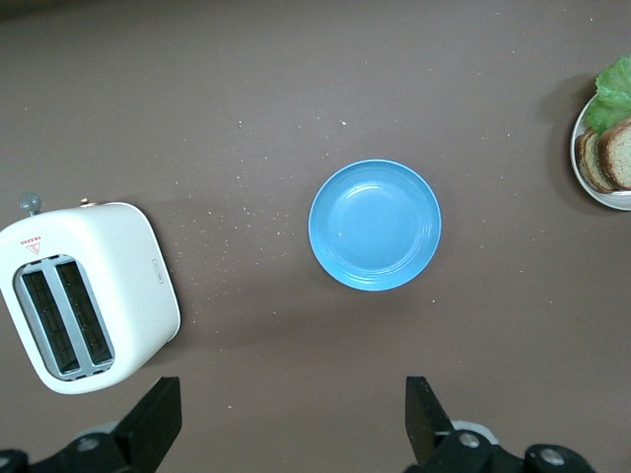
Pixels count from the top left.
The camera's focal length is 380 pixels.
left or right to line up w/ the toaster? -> left
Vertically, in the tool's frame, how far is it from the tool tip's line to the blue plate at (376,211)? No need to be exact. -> 70 mm up
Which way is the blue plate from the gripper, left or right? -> right
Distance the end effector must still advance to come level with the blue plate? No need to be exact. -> 428 mm
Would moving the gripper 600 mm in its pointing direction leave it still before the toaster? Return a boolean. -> false
